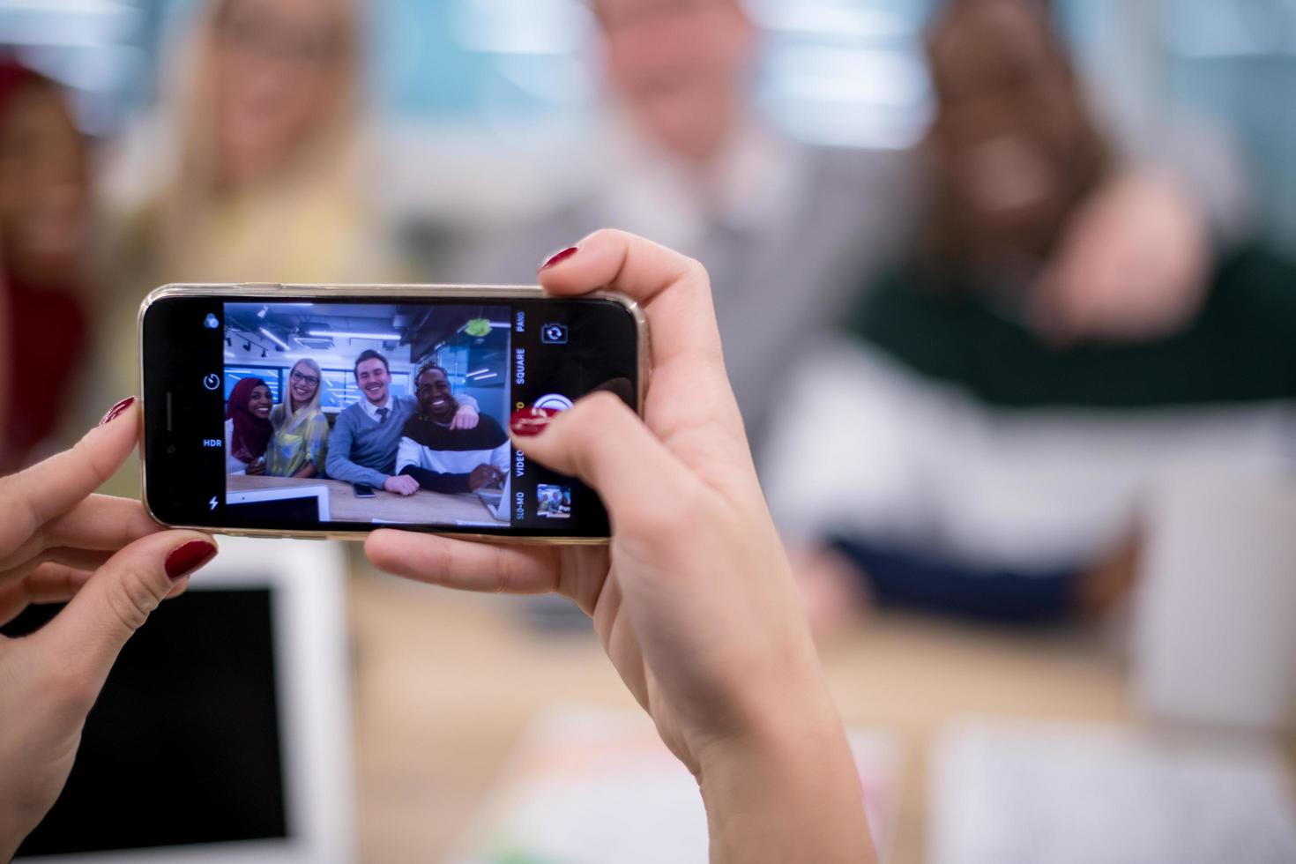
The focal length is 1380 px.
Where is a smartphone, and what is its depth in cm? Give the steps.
Pixel: (374, 405)
Edges: (144, 416), (642, 397)
Size in pixels = √((642 - 144)² + (416 - 397)²) = 498 px
Physical size ≈ 13.8 cm
Distance from the camera = focal length · physical size / size in pixels = 1380 · 13.8 / 498 = 38.2 cm
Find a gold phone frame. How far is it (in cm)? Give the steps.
Pixel: (377, 290)
Edges: (140, 383), (645, 364)
Size in pixels = √((645 - 140)² + (383 - 364)²) = 505 px
Physical size ≈ 13.9 cm
Distance from the camera = focal length · physical size / size in pixels = 1380 · 13.9 / 505 = 38.0 cm
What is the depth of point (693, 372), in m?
0.365
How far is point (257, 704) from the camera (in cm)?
48.8
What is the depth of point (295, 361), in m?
0.382
